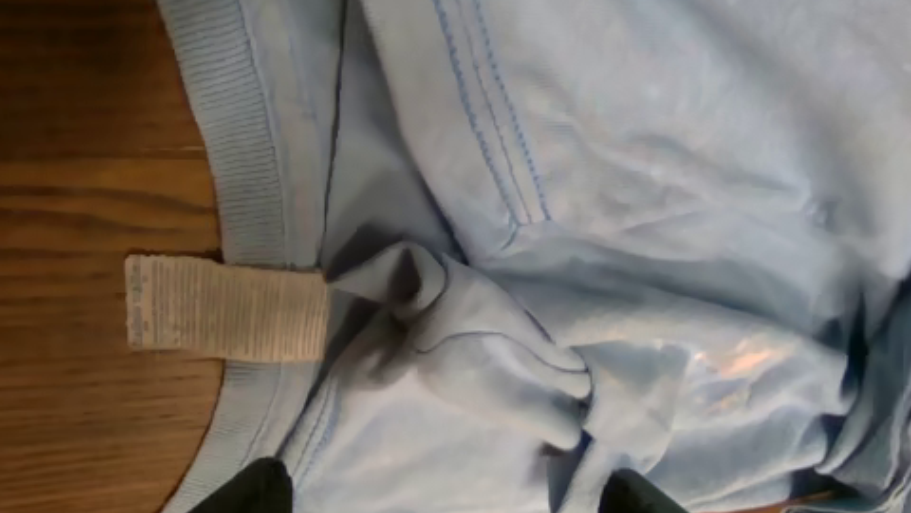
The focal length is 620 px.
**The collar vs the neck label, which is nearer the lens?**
The collar

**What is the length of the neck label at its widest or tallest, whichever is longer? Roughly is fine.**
0.05m

